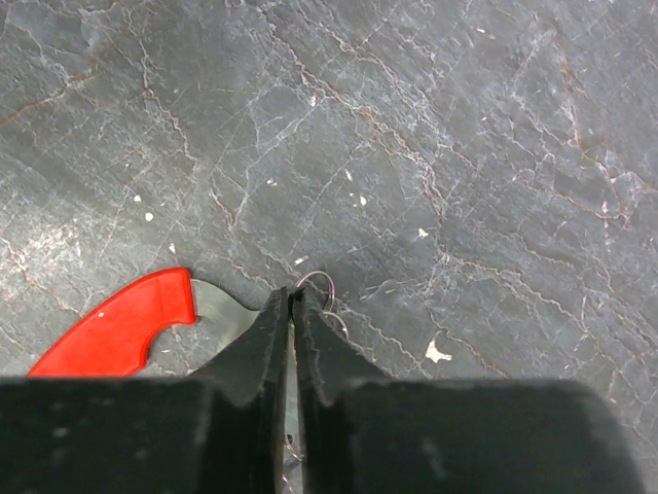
**How far away from the viewer does the surface at (x=468, y=185) sit? No need to be exact.**
175 mm.

**From where this photo was taken, how far away is the surface at (x=325, y=385)? No need to be exact.**
73 mm.

**Out of the surface at (x=123, y=268) and the surface at (x=432, y=274), which is closer in?**
The surface at (x=123, y=268).

**What is the distance between the camera and the surface at (x=442, y=227)? No need to be exact.**
173 mm.

**Distance from the surface at (x=468, y=185) to the surface at (x=123, y=268)? No need to be exact.**
131 mm.

**how far away is the surface at (x=307, y=189) from the camera in this shot
No need to be exact.**
163 mm.

**Quick check: how far is the surface at (x=307, y=189) from the surface at (x=442, y=227)? No need to be exact.**
54 mm.

**i need the depth for the surface at (x=511, y=376)
No need to be exact.**
180 mm.

